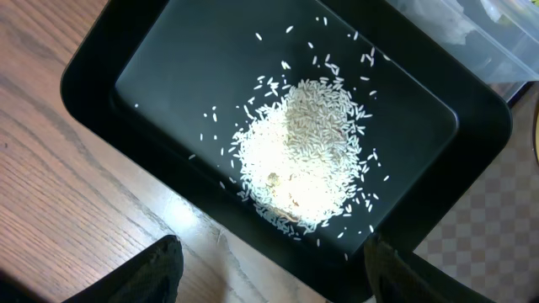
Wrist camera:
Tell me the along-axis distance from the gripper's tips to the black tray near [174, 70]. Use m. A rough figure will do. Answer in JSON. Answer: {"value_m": 0.16}
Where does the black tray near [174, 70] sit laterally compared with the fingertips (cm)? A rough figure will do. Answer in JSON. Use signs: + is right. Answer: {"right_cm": -8}
